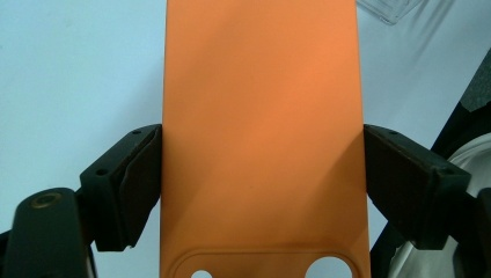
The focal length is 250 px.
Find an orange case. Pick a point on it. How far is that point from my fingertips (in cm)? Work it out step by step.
Where the fingertips would meet: at (268, 143), depth ≈ 11.2 cm
Orange case: at (264, 195), depth ≈ 8.2 cm
Ahead = object depth − fingertip depth = 8.2 − 11.2 = -3.0 cm
Right of the fingertips ≈ -0.4 cm
Down from the fingertips ≈ 1.6 cm
Straight-line distance = √(ahead² + right² + down²) = √((-3.0)² + (-0.4)² + 1.6²) = 3.4 cm
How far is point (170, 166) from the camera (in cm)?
8.3
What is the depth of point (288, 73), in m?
0.086
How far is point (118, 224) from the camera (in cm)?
6.6
